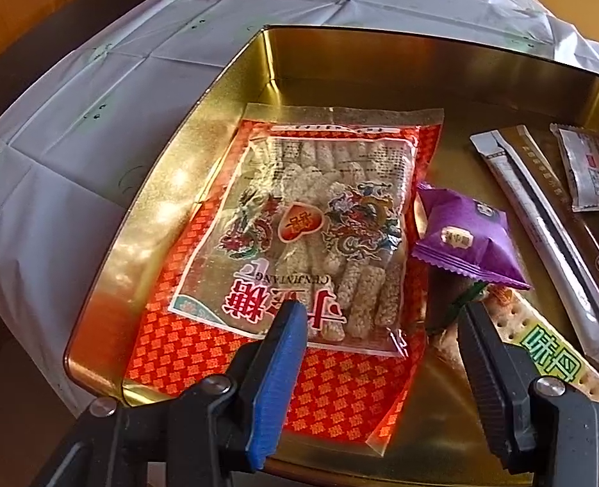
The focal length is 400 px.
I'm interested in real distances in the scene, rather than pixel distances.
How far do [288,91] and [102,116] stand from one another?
0.600ft

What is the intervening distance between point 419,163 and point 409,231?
4.8cm

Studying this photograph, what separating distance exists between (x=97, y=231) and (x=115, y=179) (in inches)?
1.85

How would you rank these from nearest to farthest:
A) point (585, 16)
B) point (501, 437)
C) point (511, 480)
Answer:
1. point (501, 437)
2. point (511, 480)
3. point (585, 16)

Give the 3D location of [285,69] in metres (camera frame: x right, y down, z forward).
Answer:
(-0.016, -0.140, 0.299)

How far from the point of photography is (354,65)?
0.280 m

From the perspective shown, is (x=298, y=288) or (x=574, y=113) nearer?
(x=298, y=288)

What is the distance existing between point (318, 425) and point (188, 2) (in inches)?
20.38

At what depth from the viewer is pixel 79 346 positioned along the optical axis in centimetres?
15.2

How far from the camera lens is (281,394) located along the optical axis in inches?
3.67

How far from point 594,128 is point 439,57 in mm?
134

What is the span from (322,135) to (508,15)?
0.315m

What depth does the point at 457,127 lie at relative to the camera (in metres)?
0.254

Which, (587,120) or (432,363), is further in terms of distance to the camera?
(587,120)

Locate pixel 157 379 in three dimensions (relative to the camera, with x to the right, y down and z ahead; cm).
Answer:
(-7.2, 6.7, 17.9)

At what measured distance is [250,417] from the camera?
0.076 meters

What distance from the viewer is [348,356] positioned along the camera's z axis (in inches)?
6.82

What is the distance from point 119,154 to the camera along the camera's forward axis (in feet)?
0.959

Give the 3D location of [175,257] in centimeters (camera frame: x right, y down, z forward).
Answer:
(-7.1, 0.9, 21.5)

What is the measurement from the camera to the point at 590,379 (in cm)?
13.3

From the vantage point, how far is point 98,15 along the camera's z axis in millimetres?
509

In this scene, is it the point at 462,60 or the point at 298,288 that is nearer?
the point at 298,288

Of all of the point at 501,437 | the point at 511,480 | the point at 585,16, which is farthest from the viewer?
the point at 585,16
